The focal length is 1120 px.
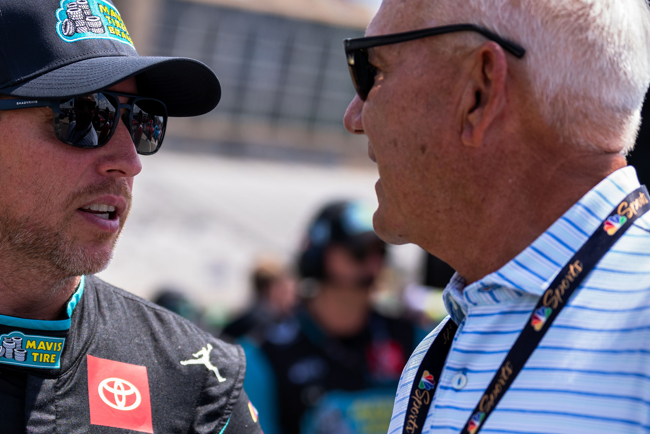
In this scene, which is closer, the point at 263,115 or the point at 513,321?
the point at 513,321

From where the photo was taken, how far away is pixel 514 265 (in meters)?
1.38

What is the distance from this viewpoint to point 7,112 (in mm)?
1823

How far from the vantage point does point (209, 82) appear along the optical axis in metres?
2.04

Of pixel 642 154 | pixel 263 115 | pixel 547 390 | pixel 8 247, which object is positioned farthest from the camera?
pixel 263 115

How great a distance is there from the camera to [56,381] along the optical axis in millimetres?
1742

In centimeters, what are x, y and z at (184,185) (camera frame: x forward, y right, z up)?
(4476, -564, 128)

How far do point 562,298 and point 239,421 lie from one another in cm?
75

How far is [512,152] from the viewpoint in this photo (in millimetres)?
1423

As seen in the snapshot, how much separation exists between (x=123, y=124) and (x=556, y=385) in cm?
96

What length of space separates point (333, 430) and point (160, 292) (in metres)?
6.43

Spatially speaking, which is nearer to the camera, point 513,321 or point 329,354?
point 513,321

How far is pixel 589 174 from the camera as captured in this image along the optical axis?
4.63ft

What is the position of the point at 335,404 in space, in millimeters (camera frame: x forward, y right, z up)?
(3674, 34, -616)

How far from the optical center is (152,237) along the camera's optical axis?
122 feet

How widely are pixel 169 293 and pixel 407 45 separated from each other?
769cm

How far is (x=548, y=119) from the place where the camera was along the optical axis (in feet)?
4.56

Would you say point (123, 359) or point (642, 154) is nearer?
point (123, 359)

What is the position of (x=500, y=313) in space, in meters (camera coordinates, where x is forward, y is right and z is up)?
(1.39, 0.21, -0.12)

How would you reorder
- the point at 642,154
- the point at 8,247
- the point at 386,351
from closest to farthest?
the point at 8,247
the point at 642,154
the point at 386,351

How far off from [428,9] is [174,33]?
51.3 m

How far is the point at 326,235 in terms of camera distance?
157 inches

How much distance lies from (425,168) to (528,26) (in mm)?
222
